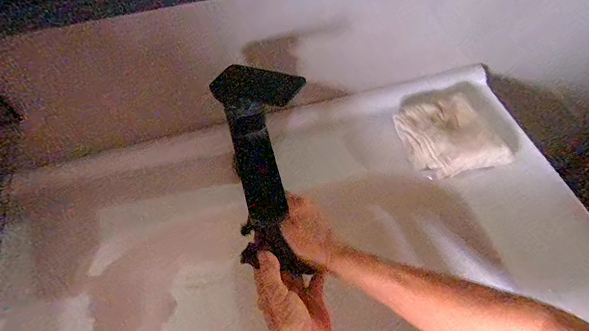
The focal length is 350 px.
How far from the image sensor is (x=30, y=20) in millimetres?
433

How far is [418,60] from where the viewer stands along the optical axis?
58.3 centimetres

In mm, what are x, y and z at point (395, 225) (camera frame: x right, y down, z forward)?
(154, 91, 531)

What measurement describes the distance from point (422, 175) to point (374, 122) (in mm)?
109

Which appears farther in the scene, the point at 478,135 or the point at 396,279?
the point at 478,135

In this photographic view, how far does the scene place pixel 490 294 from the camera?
0.306 meters

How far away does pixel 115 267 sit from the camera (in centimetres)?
48.0

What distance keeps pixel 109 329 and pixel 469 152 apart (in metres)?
0.525

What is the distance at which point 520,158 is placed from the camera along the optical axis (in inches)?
18.65

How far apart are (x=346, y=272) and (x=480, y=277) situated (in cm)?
20.2

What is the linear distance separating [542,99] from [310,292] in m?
0.436

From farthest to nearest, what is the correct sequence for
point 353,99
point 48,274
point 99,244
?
point 353,99 > point 99,244 > point 48,274

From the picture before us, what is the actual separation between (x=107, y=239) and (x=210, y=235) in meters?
0.147

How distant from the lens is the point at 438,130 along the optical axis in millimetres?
495

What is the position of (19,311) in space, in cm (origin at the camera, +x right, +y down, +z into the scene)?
(-30.0, 16.0, 38.1)

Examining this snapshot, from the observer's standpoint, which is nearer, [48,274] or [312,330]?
[312,330]

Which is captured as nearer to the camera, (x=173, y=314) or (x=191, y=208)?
(x=173, y=314)

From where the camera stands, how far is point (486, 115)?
518 millimetres

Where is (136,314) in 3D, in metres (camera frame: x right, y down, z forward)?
(-0.214, 0.202, 0.471)

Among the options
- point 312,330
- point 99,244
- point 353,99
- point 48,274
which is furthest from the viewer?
point 353,99

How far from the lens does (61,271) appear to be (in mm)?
431

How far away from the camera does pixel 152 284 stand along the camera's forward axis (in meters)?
0.503

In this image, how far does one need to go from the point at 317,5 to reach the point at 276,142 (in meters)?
0.228
